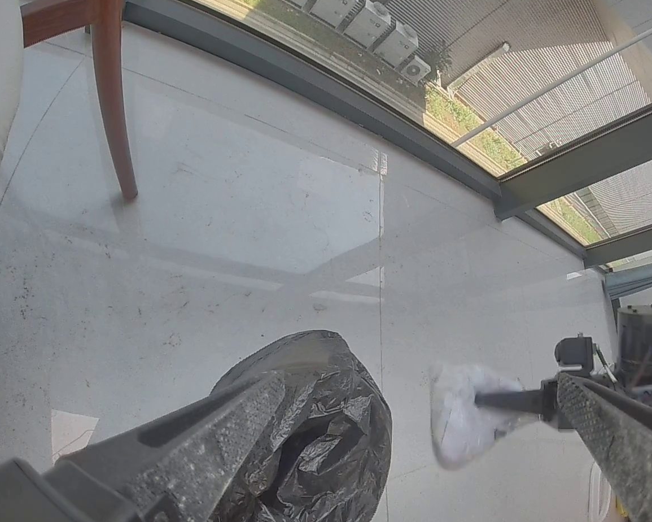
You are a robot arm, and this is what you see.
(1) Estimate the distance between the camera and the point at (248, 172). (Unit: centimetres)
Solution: 60.7 cm
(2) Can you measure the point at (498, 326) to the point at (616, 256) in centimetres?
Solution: 162.4 cm
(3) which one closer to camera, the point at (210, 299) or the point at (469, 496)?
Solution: The point at (210, 299)
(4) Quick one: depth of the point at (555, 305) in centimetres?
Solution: 122.1 cm
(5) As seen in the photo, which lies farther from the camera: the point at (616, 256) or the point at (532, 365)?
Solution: The point at (616, 256)
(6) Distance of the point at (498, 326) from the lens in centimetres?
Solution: 91.5 cm
